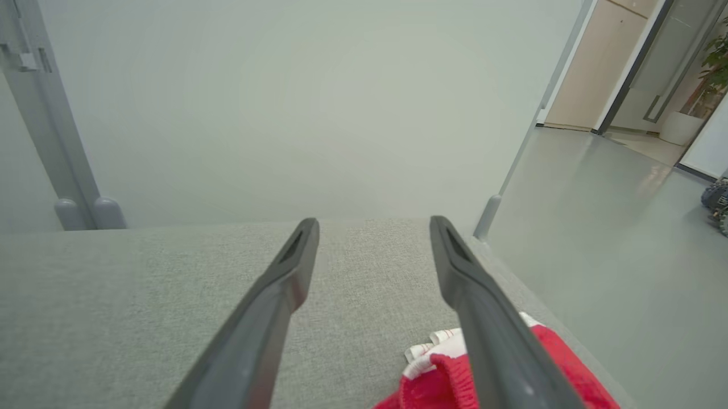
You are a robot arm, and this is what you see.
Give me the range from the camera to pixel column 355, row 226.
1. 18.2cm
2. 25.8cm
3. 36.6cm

3

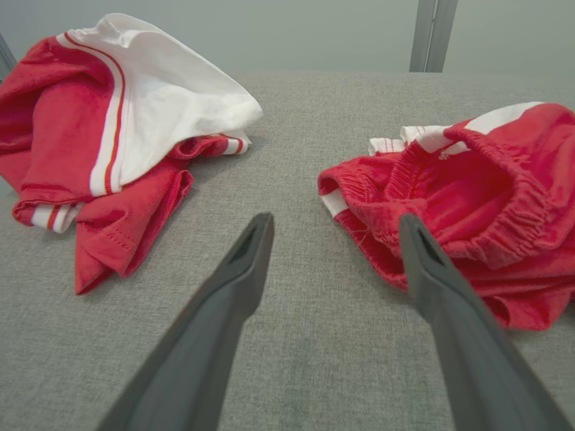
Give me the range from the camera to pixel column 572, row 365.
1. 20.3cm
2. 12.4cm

2

